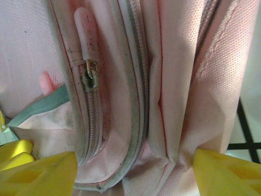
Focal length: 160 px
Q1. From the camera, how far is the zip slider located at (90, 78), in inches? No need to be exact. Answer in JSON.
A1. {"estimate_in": 4}

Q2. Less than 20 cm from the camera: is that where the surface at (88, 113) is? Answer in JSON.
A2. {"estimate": true}

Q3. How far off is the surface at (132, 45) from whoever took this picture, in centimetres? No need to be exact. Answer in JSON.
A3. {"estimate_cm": 9}

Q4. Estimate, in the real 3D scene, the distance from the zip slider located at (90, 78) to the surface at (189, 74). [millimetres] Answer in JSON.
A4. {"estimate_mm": 58}

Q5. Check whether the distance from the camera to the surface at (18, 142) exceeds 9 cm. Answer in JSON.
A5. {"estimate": true}

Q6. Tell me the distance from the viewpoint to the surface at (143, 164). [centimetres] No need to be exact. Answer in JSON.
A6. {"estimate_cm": 12}

